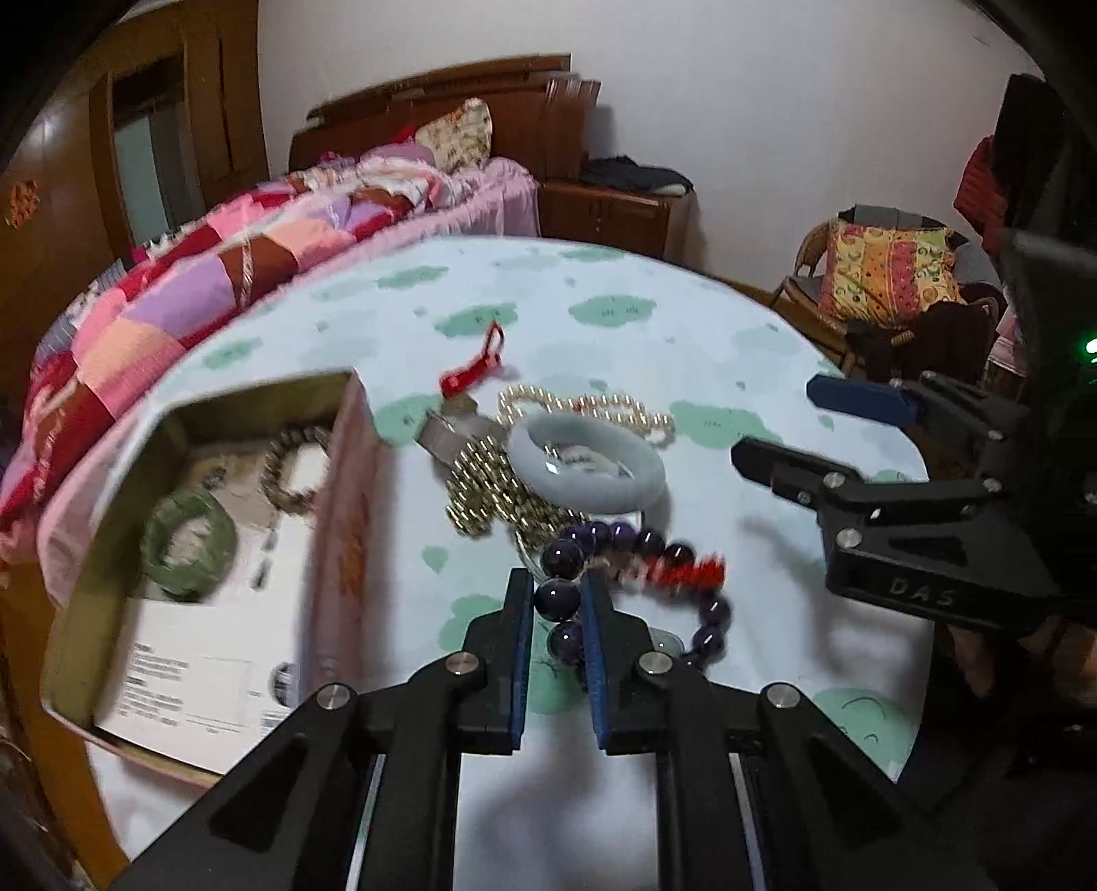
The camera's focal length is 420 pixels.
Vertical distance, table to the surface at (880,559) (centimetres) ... 7.2
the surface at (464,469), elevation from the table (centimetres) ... 1.9
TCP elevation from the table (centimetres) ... 3.4
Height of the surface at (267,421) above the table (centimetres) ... 2.5
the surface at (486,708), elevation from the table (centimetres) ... 7.4
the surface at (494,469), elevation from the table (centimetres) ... 2.0
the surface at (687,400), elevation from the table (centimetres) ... 0.0
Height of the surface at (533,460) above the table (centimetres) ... 3.1
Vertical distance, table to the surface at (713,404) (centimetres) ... 0.0
